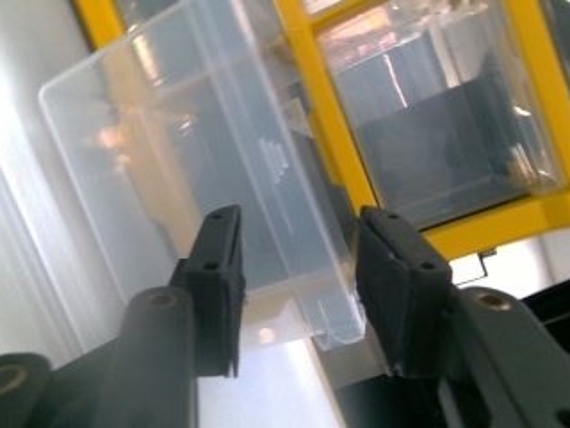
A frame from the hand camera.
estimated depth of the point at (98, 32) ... 8.2 inches
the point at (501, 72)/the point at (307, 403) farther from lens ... the point at (307, 403)
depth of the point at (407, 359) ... 3.1 inches
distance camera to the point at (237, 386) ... 9.6 inches
